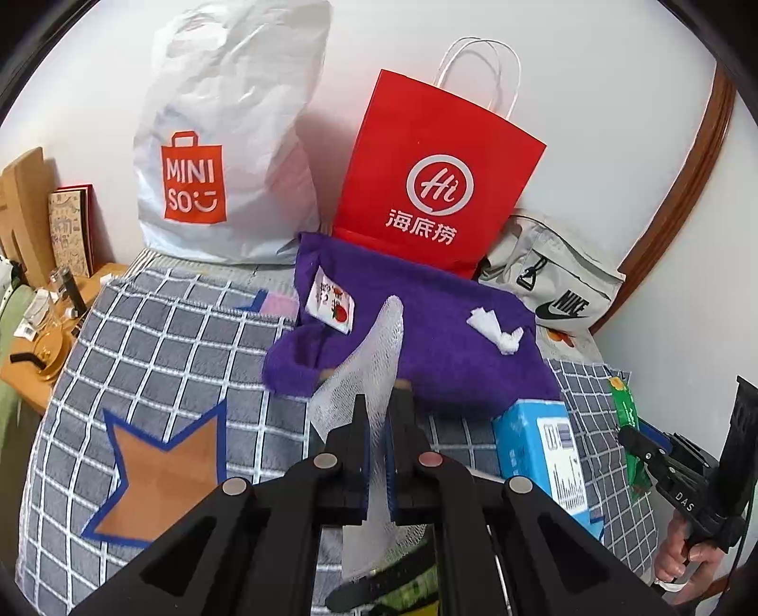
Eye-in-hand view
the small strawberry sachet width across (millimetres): 60
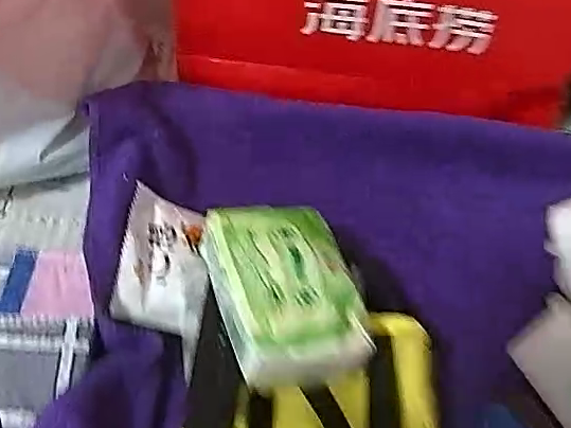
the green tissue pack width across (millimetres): 56
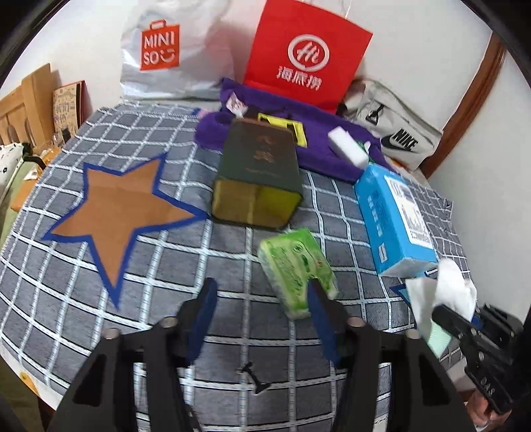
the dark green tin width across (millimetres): 76
